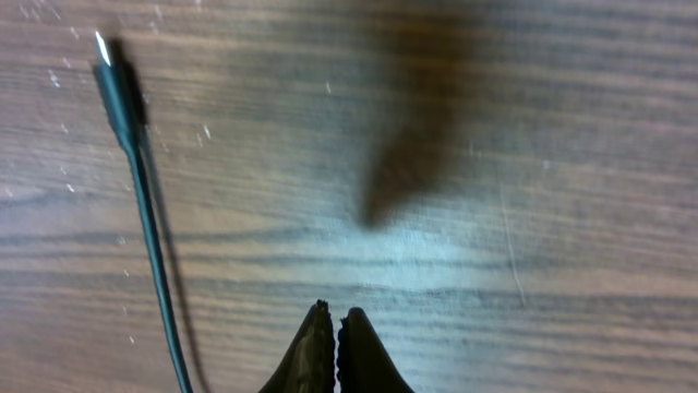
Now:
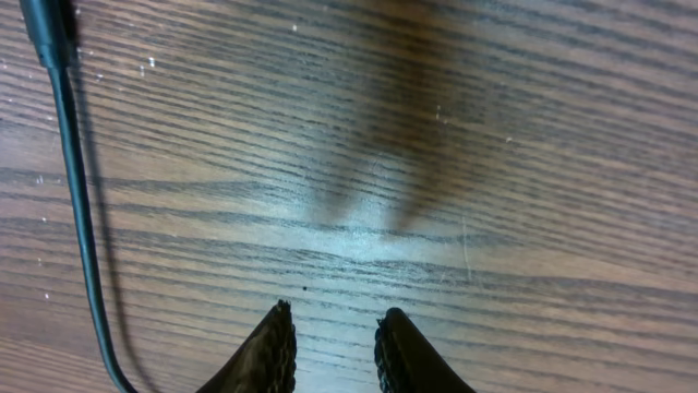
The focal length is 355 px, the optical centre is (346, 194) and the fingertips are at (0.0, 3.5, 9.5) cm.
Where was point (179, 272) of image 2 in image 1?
[244, 313]
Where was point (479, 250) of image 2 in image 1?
[530, 274]
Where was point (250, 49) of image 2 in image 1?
[291, 114]
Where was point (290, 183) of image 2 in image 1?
[338, 226]
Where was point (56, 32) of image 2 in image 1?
[131, 119]
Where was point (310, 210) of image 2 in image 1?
[358, 248]
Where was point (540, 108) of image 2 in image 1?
[574, 134]
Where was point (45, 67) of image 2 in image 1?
[123, 149]
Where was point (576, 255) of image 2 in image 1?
[636, 273]
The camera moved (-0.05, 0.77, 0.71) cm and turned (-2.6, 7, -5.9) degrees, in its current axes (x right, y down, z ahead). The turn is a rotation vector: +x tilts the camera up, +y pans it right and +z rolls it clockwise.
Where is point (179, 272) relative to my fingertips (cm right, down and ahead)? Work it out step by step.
Match in image 1: (244, 313)
Lens distortion: small
Corrected for the turn = (244, 313) rotated by (2.6, -7, 5.9) degrees = (185, 287)
Shift in y = 287 - 272 = 15 px
Pixels from centre = 287 - 194 = 93 px
Depth = (focal length × move down - pixels from centre × move ahead) / shift = (355 × 0.77 - 93 × 0.71) / 15 = (273.35 - 66.03) / 15 = 207.32 / 15 = 13.8 cm
Right of the camera = (x - centre x) × depth / focal length = (179 - 346) × 13.8 / 355 = -6.5 cm
Down from the camera = (y - centre y) × depth / focal length = (272 - 194) × 13.8 / 355 = 3.0 cm
Offset = (right, down, depth) - fingertips = (-6.5, 3.0, 13.8) - (0.0, 3.5, 9.5) = (-6.5, -0.5, 4.3) cm
Between the fingers? no
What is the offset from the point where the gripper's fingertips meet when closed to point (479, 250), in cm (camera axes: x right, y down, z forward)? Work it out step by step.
Match in image 1: (530, 274)
Lens distortion: small
Corrected for the turn = (530, 274) rotated by (2.6, -7, 5.9) degrees = (469, 269)
Shift in y = 269 - 250 = 19 px
Pixels from centre = 269 - 194 = 75 px
Depth = (focal length × move down - pixels from centre × move ahead) / shift = (355 × 0.77 - 75 × 0.71) / 19 = (273.35 - 53.25) / 19 = 220.1 / 19 = 11.6 cm
Right of the camera = (x - centre x) × depth / focal length = (479 - 346) × 11.6 / 355 = 4.3 cm
Down from the camera = (y - centre y) × depth / focal length = (250 - 194) × 11.6 / 355 = 1.8 cm
Offset = (right, down, depth) - fingertips = (4.3, 1.8, 11.6) - (0.0, 3.5, 9.5) = (4.3, -1.7, 2.1) cm
Between the fingers? no
